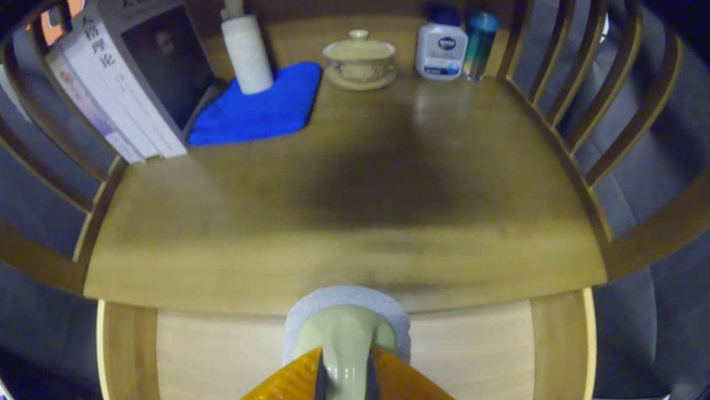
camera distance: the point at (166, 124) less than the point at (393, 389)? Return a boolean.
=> false
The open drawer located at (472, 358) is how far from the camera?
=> 24.0 cm
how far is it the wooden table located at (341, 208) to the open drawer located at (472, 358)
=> 23.2 cm
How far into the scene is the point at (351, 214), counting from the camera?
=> 22.3 cm
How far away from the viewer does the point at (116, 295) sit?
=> 18.4 cm
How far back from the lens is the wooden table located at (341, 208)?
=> 22.7 cm
